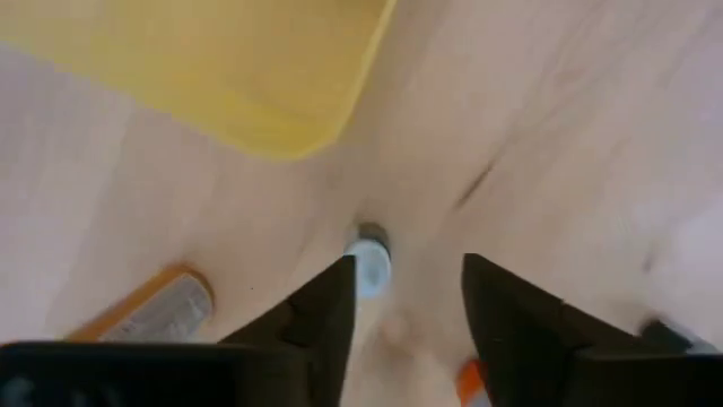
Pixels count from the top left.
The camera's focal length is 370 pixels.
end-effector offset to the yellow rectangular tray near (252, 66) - 2in left, then 2in up, then 3in forward.
